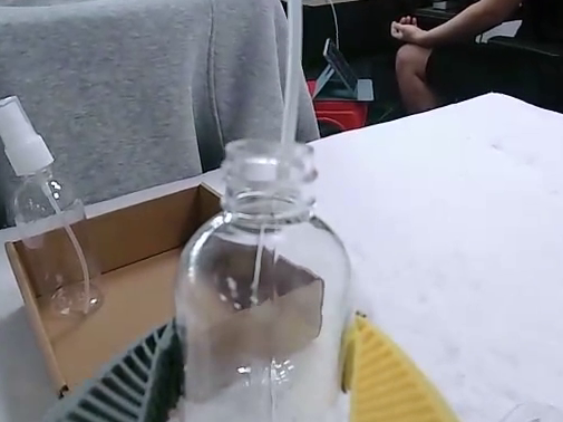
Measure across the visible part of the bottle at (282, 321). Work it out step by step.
Physical size ≈ 3.9 cm
Edges: (177, 321), (349, 321)
Size in pixels = 349 - 177 = 172 px
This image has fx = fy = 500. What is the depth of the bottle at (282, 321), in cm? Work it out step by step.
Depth = focal length × physical size / size in pixels = 500 × 3.9 / 172 = 11.3 cm
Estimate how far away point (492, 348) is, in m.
0.334
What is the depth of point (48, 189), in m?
0.341
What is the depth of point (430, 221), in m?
0.477
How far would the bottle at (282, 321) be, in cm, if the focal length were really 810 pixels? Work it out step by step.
Depth = focal length × physical size / size in pixels = 810 × 3.9 / 172 = 18.4 cm
